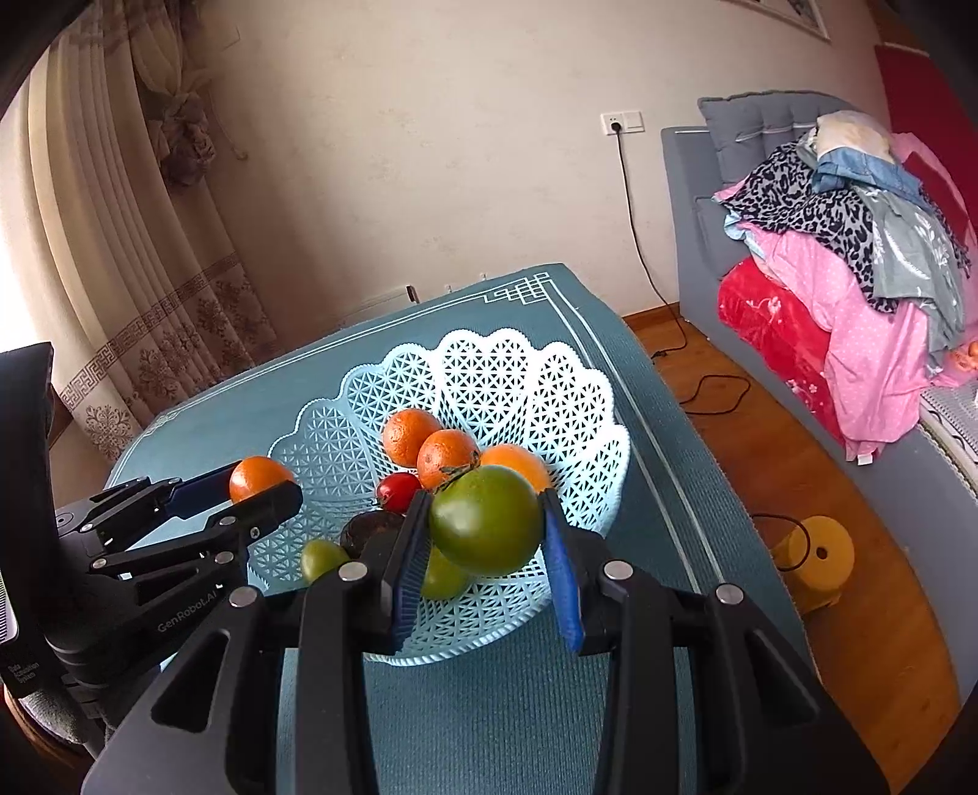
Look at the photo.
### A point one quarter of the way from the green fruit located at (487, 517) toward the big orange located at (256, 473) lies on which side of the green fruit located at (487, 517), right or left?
left

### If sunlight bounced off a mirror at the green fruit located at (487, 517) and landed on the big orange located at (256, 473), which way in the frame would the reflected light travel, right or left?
left

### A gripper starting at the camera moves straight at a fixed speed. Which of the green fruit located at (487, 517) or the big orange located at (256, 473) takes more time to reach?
the big orange

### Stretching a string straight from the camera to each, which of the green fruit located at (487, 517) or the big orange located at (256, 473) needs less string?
the green fruit

